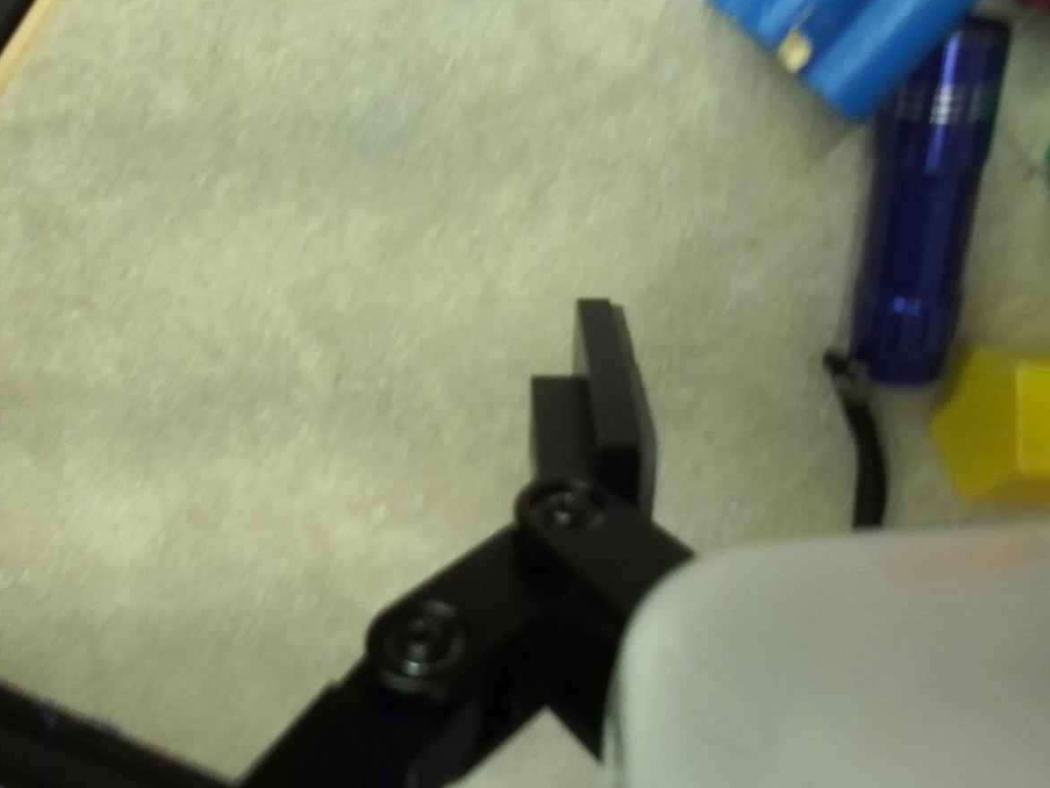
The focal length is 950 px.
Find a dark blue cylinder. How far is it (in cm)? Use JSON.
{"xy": [943, 105], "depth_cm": 20.5}
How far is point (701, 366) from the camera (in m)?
0.258
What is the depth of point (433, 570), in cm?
28.5
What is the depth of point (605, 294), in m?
0.245
